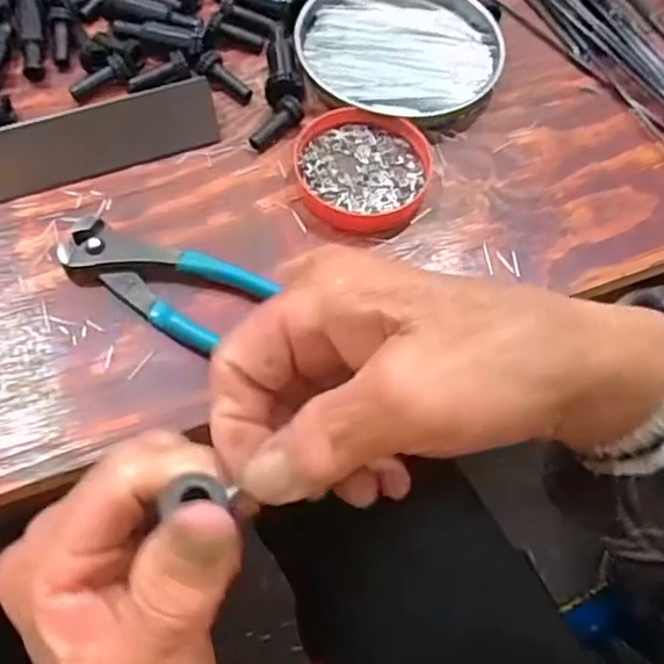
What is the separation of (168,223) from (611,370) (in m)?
0.27

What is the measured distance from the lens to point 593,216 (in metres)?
0.42

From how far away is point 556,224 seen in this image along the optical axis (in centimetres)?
41.4

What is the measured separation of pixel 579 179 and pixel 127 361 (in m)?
0.29

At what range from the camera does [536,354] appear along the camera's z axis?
7.50 inches

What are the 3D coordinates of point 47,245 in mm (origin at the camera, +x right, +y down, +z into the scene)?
(-157, -48, 384)

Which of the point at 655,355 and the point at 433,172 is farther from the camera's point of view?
the point at 433,172

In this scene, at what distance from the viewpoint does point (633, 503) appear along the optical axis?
233 mm

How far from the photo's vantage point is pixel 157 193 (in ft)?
1.33

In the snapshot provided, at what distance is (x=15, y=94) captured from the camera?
1.429ft

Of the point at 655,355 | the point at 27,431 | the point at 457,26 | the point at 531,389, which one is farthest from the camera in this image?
the point at 457,26

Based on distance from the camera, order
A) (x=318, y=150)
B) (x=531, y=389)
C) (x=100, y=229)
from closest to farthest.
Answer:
(x=531, y=389) → (x=100, y=229) → (x=318, y=150)

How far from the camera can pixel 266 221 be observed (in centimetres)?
40.4

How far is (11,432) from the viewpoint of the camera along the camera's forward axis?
33.8 centimetres

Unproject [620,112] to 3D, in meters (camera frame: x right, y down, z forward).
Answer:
(0.189, -0.144, 0.458)

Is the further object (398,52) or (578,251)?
(398,52)

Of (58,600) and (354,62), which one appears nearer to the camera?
(58,600)

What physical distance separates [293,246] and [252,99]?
11.4cm

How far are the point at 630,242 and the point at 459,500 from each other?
19.2cm

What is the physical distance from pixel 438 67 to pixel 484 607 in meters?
0.34

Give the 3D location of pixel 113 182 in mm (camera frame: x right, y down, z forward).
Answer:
(-130, -89, 411)

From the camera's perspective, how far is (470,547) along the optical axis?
17.62 inches

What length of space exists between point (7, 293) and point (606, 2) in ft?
1.47
